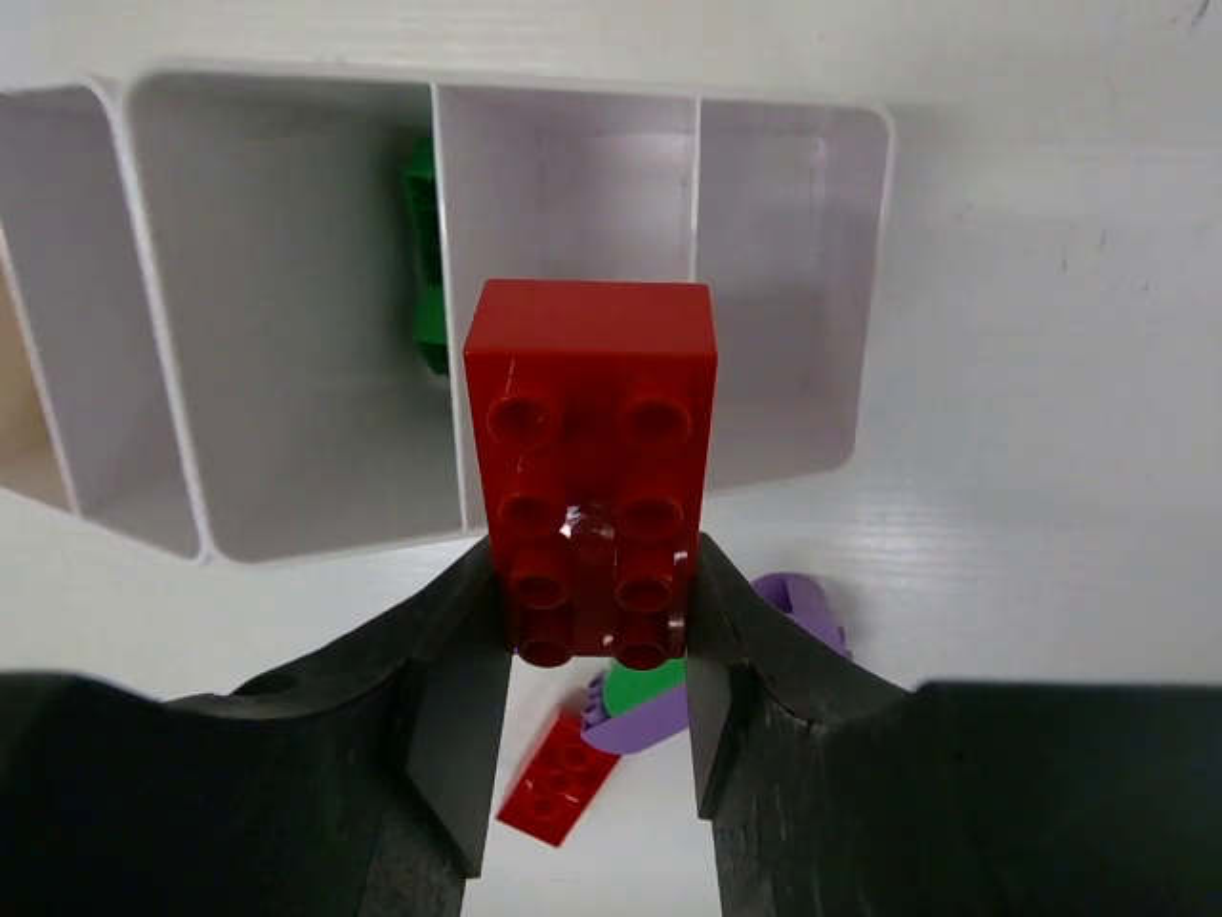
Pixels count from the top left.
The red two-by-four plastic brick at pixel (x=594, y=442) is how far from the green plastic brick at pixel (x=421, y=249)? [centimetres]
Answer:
Straight line: 16.3 cm.
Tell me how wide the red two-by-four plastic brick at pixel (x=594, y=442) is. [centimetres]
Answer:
I'd say 3.1 cm.
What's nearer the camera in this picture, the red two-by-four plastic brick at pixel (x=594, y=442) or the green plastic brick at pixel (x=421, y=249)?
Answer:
The red two-by-four plastic brick is in front.
